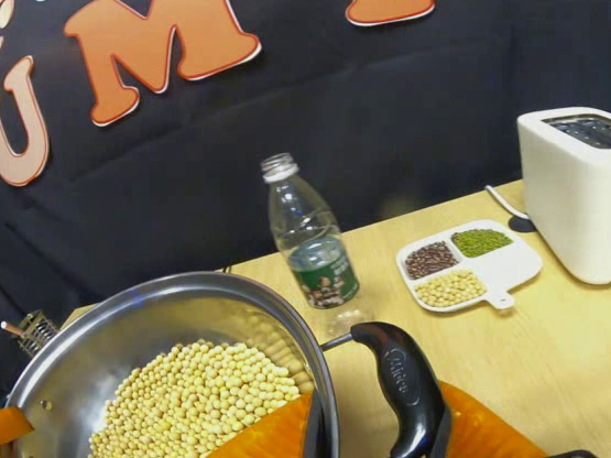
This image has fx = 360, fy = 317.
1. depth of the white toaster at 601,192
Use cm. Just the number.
22.8
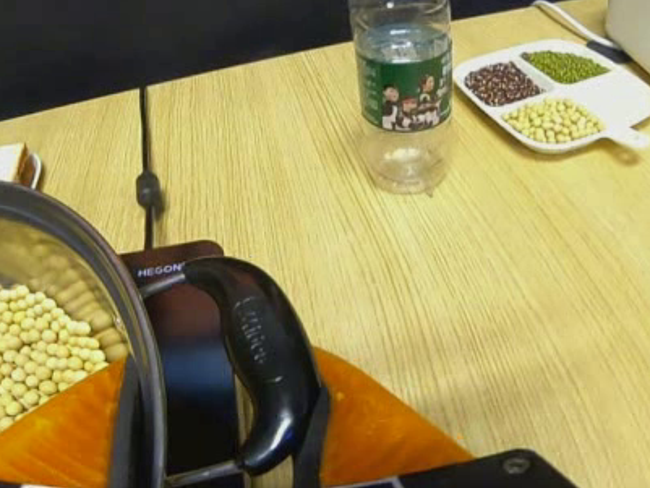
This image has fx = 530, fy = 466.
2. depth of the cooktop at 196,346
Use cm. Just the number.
21.1
